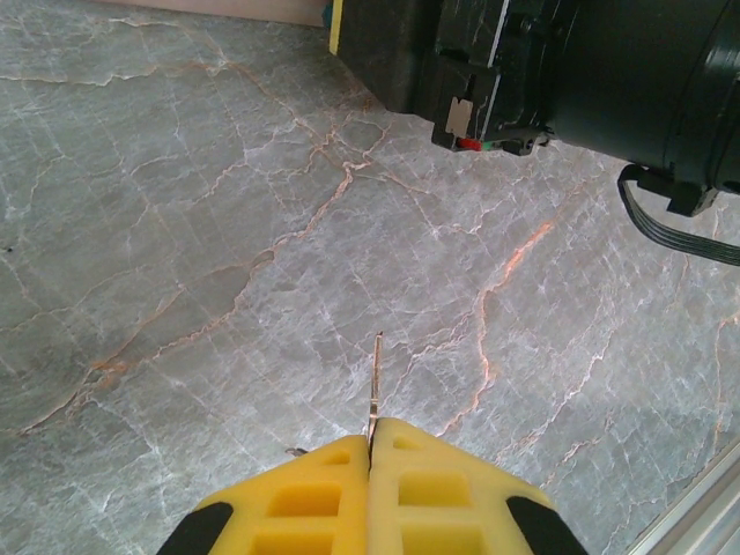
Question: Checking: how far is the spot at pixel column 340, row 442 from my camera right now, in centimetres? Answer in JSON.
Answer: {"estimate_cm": 8.4}

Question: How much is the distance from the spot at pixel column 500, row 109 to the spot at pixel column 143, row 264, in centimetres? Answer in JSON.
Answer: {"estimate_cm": 12.5}

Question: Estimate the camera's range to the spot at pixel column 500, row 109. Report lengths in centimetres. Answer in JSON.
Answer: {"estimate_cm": 12.0}

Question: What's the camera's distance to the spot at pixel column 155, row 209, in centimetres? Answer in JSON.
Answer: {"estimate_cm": 16.2}

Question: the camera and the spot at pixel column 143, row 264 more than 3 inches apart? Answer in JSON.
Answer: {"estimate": true}

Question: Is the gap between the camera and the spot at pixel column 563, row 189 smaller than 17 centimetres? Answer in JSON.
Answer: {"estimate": false}

